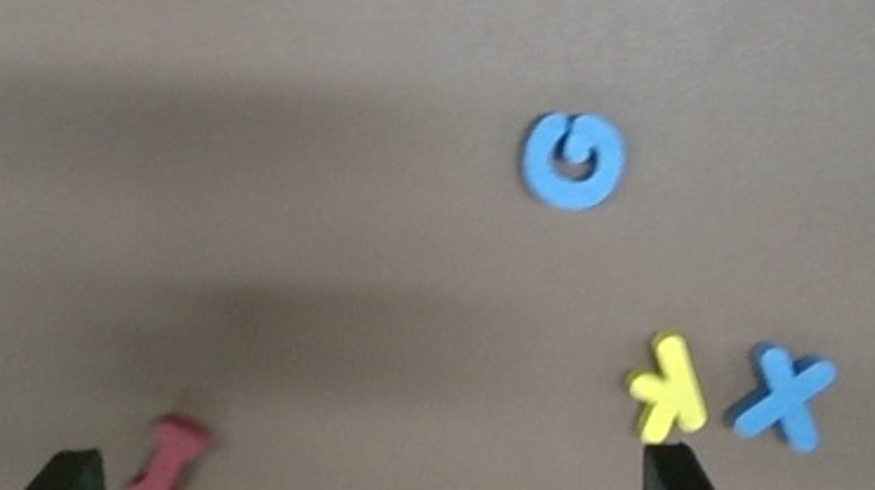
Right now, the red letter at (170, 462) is 16.0 centimeters from the gripper tips.
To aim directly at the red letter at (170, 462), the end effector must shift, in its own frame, down.
